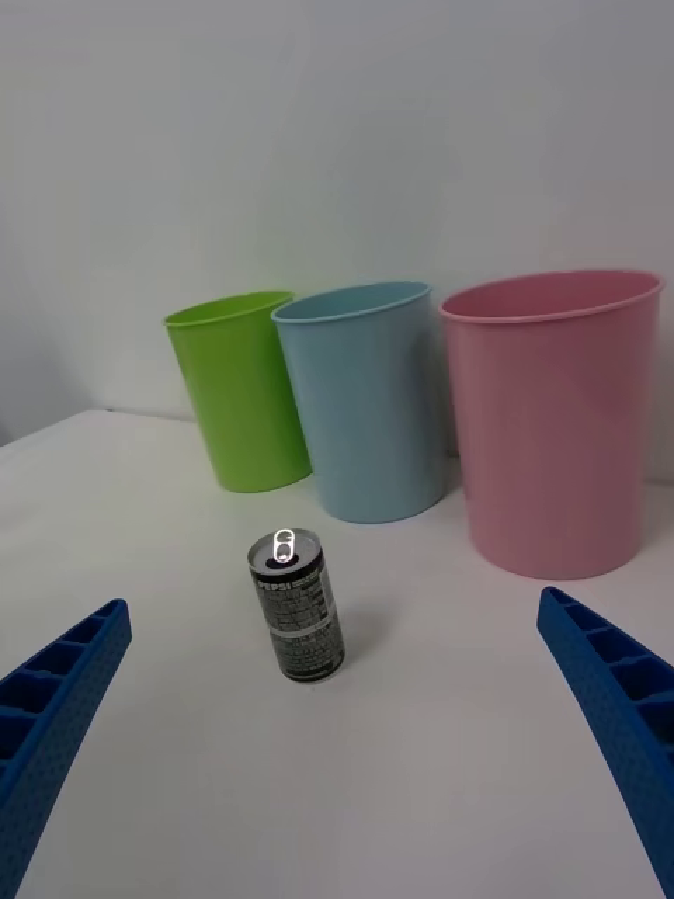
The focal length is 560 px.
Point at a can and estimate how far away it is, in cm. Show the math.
Position in the image: (298, 606)
Endpoints: (277, 529), (318, 680)
Apparent size = sqrt((318 - 277)^2 + (680 - 529)^2) = 156 px
True size: about 11.4 cm
Depth = focal length * true size / apparent size = 560 * 11.4 / 156 = 40.9 cm
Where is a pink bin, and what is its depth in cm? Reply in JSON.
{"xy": [555, 420], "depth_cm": 39.6}
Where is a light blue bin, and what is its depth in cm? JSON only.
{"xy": [369, 401], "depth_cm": 52.6}
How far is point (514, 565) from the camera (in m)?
0.469
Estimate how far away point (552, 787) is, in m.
0.305
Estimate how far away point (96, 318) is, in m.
1.023
